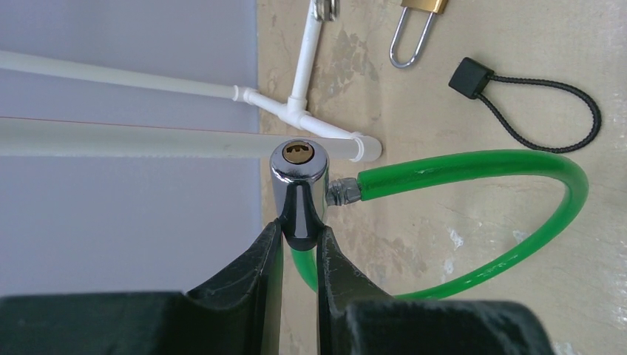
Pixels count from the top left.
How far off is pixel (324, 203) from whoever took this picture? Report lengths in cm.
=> around 12.4 cm
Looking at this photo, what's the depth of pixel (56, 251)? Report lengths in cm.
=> around 52.1 cm
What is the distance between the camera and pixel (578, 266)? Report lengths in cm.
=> around 28.1 cm
